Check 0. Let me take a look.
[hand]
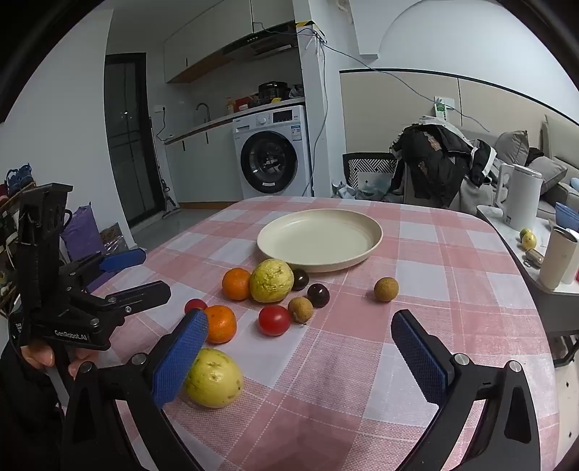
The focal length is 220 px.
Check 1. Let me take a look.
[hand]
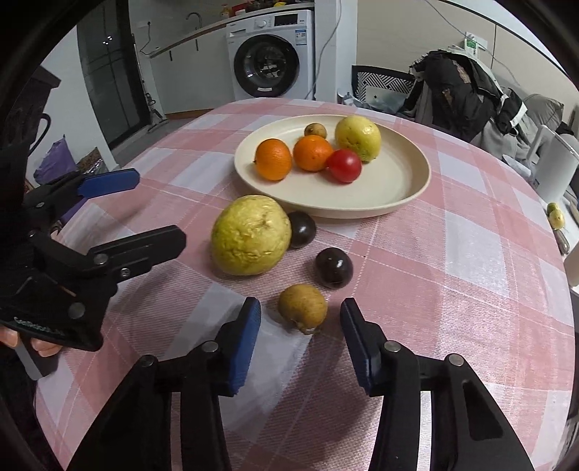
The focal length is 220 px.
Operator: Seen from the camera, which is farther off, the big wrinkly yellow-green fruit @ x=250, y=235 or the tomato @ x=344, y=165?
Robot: tomato
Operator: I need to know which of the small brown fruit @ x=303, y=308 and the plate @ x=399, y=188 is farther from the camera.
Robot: plate
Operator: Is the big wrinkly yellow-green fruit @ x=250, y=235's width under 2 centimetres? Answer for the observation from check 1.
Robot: No
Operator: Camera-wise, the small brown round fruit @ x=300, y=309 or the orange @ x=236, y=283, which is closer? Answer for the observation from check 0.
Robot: small brown round fruit
